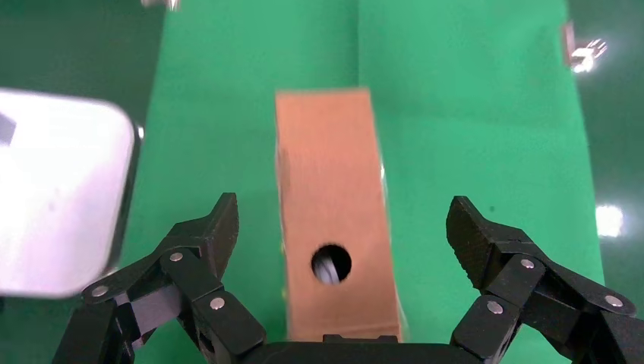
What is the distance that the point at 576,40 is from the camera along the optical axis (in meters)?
0.480

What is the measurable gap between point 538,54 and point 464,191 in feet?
0.794

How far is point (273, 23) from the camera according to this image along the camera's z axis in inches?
18.17

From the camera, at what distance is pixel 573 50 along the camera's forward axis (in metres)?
0.475

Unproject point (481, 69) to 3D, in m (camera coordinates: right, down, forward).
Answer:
(0.218, -0.162, 0.458)

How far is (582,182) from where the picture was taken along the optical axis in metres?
0.423

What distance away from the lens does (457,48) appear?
466 millimetres

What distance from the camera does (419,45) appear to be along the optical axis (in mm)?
465

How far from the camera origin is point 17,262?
371 millimetres

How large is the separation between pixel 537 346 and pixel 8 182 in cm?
64.7

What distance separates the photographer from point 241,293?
373 millimetres

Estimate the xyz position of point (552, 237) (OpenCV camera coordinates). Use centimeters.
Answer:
(27.9, 6.4, 40.1)

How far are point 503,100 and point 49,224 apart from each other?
1.931 ft

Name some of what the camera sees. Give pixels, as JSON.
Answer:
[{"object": "box", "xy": [334, 189]}]

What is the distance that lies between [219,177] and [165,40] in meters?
0.214
